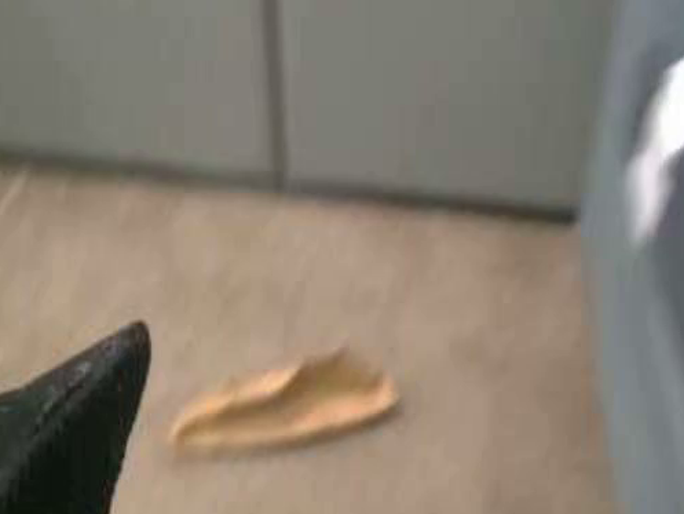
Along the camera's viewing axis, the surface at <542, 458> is 68cm out.
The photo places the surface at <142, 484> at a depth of 66cm.
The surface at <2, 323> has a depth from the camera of 83cm.
